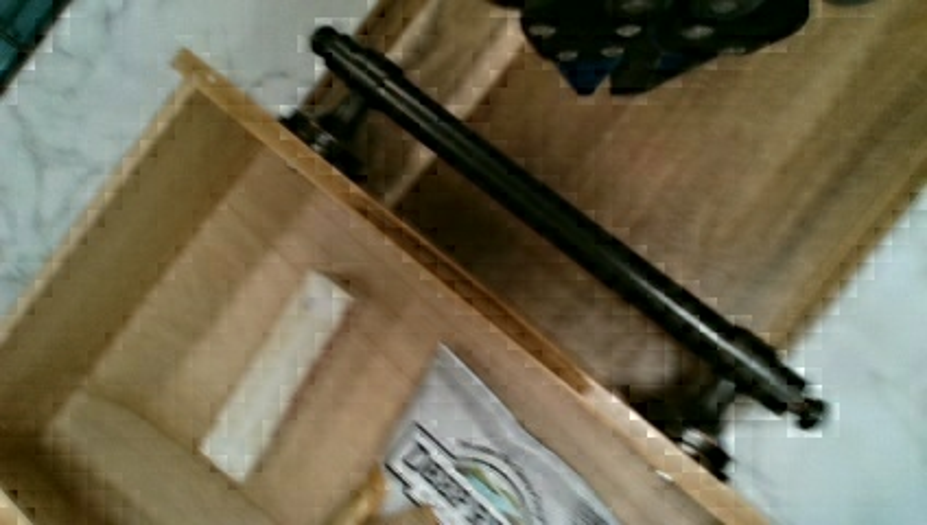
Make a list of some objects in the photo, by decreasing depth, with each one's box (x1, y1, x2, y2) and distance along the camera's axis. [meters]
- wooden drawer: [0, 52, 763, 525], 0.419 m
- white rectangular block: [201, 273, 352, 481], 0.369 m
- white plastic bag: [385, 346, 619, 525], 0.350 m

